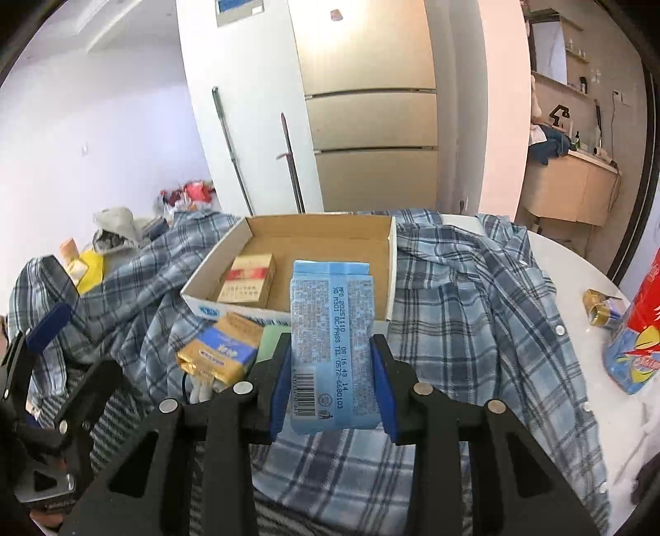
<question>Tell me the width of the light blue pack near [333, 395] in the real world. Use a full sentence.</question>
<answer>The estimated width of the light blue pack near [333, 395] is 3.4 cm.</answer>
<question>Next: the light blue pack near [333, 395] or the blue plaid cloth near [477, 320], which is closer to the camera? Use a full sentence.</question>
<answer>Comparing how far the light blue pack near [333, 395] and the blue plaid cloth near [477, 320] are from the camera, the nearer is the light blue pack.</answer>
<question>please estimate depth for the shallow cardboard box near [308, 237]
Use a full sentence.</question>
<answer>In this image, the depth of the shallow cardboard box near [308, 237] is roughly 39.4 cm.</answer>
